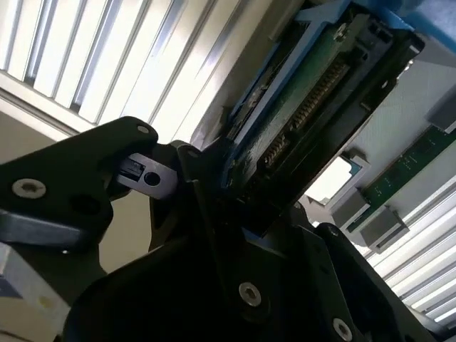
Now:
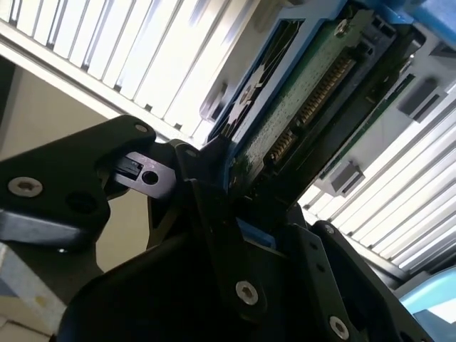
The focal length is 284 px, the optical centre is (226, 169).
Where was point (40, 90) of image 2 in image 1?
hidden
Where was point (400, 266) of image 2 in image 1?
[435, 319]
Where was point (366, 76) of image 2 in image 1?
moved
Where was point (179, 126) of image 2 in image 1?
hidden
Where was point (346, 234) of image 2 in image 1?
hidden
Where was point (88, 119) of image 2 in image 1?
hidden
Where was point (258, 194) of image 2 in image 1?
moved
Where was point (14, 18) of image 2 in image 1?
out of view
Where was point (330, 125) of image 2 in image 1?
moved
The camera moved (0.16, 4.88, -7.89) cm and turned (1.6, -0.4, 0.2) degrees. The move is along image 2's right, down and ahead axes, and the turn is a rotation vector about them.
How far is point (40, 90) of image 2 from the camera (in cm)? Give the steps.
Match in image 1: hidden, so can't triangulate
Depth ≈ 124.2 cm
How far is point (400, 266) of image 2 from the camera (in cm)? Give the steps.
Match in image 1: (435, 319)
Lens distortion: small
Without the rotation = (435, 319) rotated by (-1.6, 0.4, -0.2) degrees = (442, 329)
Parallax in y = 329 − 266 = 63 px
Pixels from centre = 329 − 169 = 160 px
Depth = (focal length × move down − pixels from centre × move ahead) / parallax = (284 × 4.88 − 160 × (-7.89)) / 63 = (1385.92 − (-1262.4)) / 63 = 2648.32 / 63 = 42.0 cm
